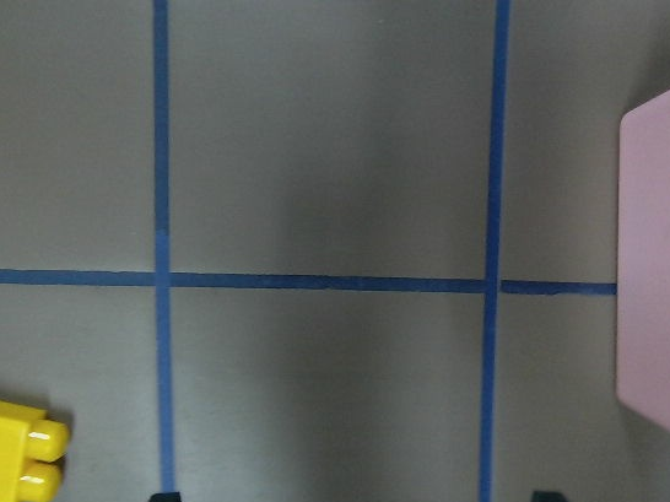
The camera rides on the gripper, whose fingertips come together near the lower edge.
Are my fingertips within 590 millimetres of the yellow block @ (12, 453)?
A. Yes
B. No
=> A
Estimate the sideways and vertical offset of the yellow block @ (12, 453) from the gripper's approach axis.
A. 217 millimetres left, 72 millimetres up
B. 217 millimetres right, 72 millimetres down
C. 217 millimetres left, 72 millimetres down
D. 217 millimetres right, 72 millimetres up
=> C
